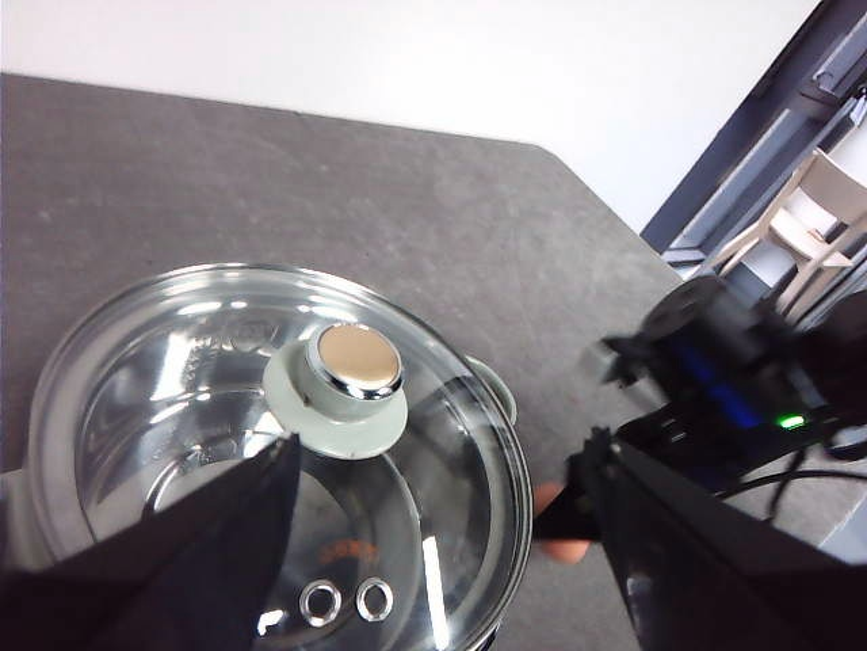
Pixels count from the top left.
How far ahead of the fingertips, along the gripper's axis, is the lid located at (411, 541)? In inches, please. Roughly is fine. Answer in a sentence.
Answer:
Along the gripper's pointing direction, the lid located at (411, 541) lies ahead of the fingertips by 7 in.
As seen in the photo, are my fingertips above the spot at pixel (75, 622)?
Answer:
Yes.
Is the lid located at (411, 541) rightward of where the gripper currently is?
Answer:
no
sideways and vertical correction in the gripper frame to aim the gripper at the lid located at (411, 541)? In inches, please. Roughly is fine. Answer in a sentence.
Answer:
The gripper should go 1 in to the left and 7 in down.
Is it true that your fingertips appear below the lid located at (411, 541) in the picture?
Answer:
No.
